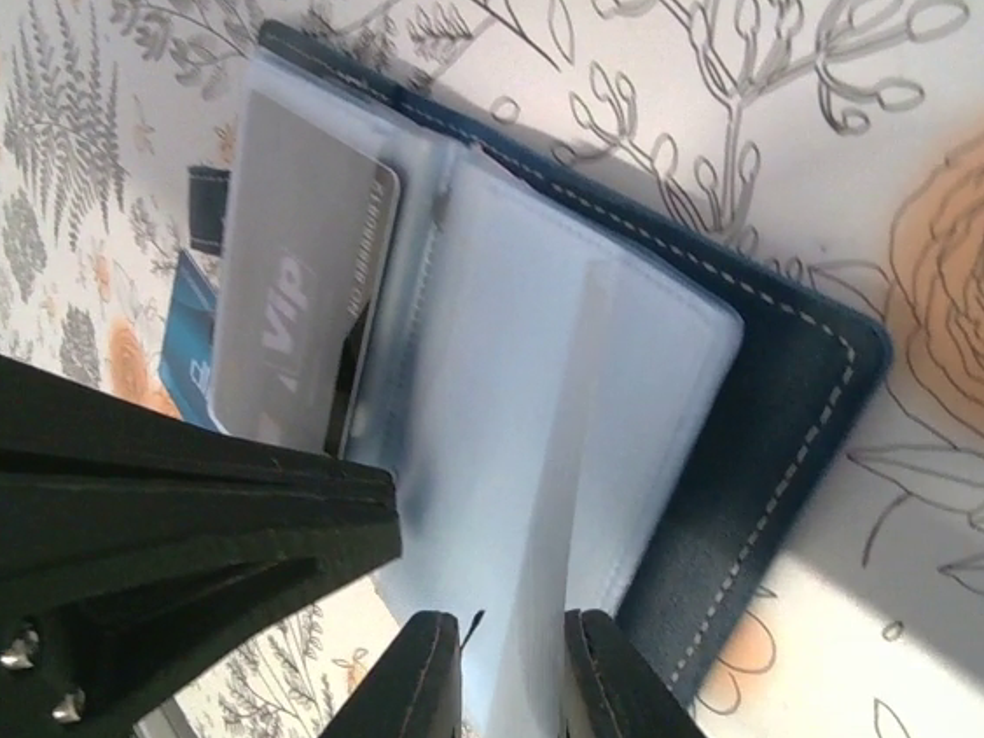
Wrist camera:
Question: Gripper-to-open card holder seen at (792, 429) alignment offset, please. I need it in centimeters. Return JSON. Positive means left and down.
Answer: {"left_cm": -3.5, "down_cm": -2.5}

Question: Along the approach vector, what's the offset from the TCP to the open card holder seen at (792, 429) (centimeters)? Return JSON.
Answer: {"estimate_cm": 1.4}

